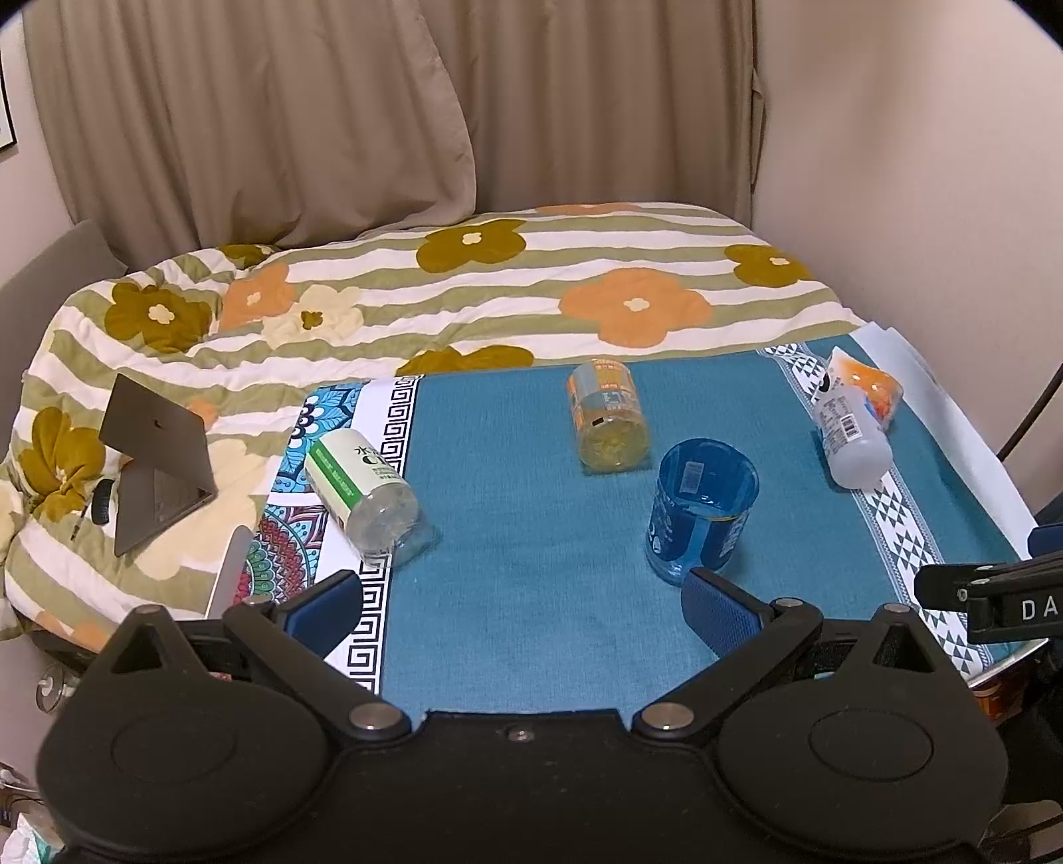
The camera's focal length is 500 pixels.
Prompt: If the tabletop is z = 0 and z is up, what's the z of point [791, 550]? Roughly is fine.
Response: It's 0 inches up.

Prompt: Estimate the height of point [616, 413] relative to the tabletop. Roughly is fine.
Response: It's 2 inches up.

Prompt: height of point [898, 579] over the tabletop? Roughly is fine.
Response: It's 0 inches up.

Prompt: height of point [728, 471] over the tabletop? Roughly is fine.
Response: It's 3 inches up.

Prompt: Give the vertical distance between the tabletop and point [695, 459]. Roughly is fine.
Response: Its height is 3 inches.

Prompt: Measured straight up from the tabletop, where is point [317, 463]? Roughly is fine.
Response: It's 2 inches up.

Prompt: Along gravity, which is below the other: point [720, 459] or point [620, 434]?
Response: It's point [620, 434].

